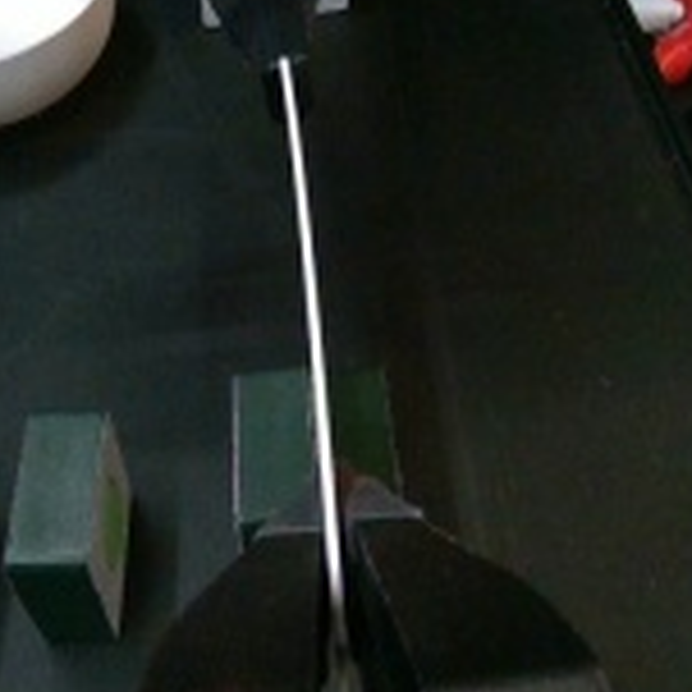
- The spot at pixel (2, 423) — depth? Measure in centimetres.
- 24 centimetres
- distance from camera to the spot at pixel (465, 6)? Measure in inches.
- 14 inches
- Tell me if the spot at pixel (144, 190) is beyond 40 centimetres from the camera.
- No
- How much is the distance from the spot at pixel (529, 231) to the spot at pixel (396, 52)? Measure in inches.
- 4 inches
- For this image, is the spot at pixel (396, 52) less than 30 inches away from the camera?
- Yes
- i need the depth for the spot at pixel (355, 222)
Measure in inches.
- 11 inches
